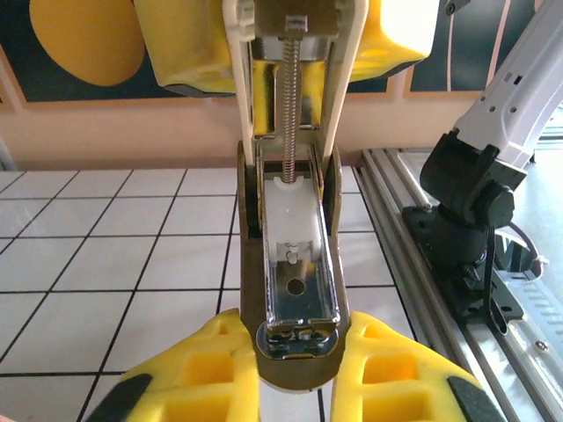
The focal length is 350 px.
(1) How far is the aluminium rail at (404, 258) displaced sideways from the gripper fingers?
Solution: Should be 152 mm right.
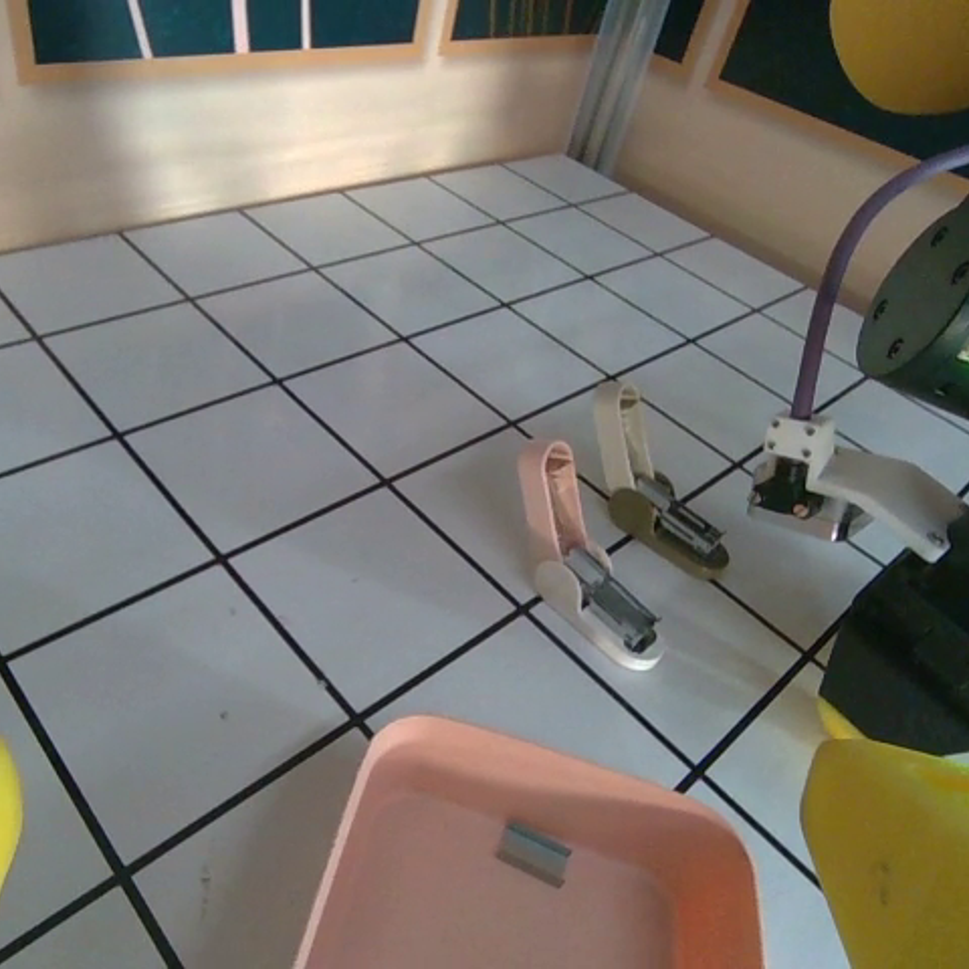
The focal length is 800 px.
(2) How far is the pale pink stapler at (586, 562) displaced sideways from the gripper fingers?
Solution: Should be 83 mm right.
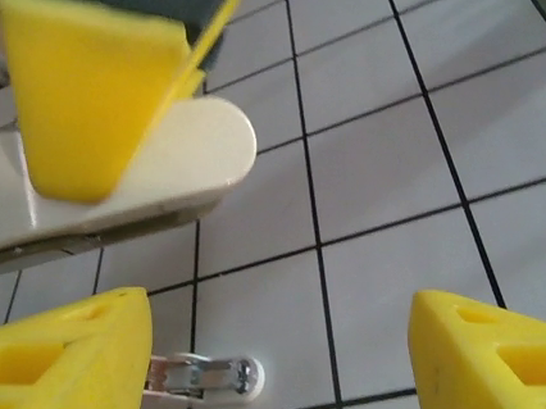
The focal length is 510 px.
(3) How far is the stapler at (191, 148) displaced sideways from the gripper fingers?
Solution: Should be 19 mm left.
